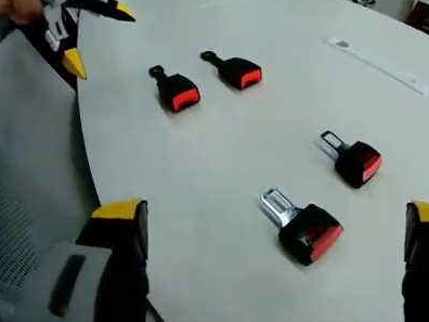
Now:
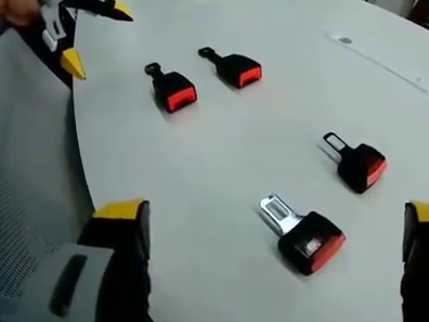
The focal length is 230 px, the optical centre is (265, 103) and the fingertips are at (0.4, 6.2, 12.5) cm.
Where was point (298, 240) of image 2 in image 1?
[297, 231]
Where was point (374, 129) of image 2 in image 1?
[371, 128]
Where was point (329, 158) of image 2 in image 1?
[327, 155]
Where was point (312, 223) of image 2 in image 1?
[311, 215]
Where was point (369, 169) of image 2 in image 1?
[365, 165]
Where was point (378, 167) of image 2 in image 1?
[374, 163]
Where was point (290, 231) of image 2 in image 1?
[290, 222]
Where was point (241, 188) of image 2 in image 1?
[241, 185]
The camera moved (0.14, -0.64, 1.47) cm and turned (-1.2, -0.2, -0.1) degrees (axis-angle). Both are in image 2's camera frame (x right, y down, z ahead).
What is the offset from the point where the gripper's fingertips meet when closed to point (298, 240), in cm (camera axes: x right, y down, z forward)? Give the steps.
Same point in image 1: (297, 231)
Lens distortion: too large to triangulate
Estimated depth ≈ 17.0 cm
Right of the camera ≈ 2.8 cm
Down from the camera ≈ 11.6 cm
Offset = (right, down, depth) − fingertips = (2.8, 11.6, 17.0) − (0.4, 6.2, 12.5) = (2.4, 5.4, 4.5) cm
Would the fingertips close on that exact spot? no
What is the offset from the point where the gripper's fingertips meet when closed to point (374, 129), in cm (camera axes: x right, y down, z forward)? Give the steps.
Same point in image 1: (371, 128)
Lens distortion: too large to triangulate
Estimated depth ≈ 31.5 cm
Right of the camera ≈ 16.2 cm
Down from the camera ≈ 3.8 cm
Offset = (right, down, depth) − fingertips = (16.2, 3.8, 31.5) − (0.4, 6.2, 12.5) = (15.8, -2.4, 19.0) cm
Would the fingertips close on that exact spot? no
